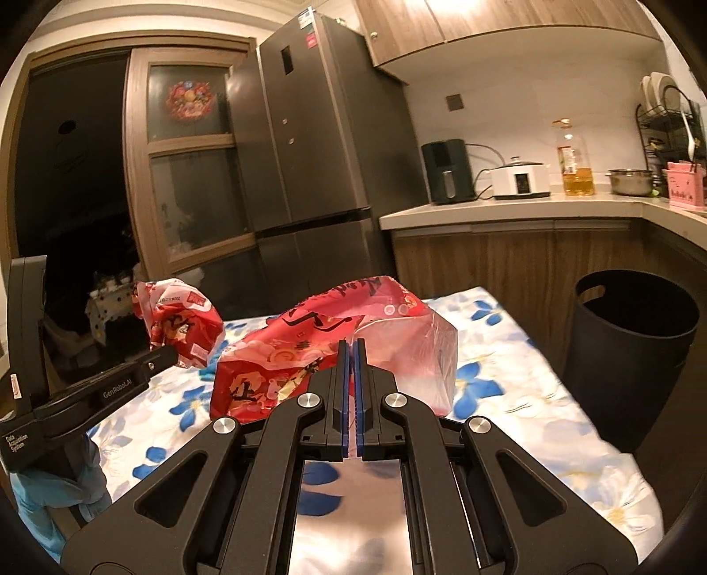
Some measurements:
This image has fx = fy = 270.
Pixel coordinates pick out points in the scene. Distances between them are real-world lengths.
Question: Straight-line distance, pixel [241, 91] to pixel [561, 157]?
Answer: They're about 155.5 centimetres apart.

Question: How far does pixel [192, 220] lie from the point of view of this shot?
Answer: Roughly 119.6 centimetres from the viewpoint.

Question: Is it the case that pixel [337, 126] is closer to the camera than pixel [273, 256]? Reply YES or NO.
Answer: YES

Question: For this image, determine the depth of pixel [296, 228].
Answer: I'd say 115.1 centimetres.

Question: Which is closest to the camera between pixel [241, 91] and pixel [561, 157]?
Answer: pixel [561, 157]

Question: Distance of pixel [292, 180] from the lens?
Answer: I'd say 106.2 centimetres.

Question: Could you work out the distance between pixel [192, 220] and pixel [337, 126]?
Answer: Approximately 87.5 centimetres.

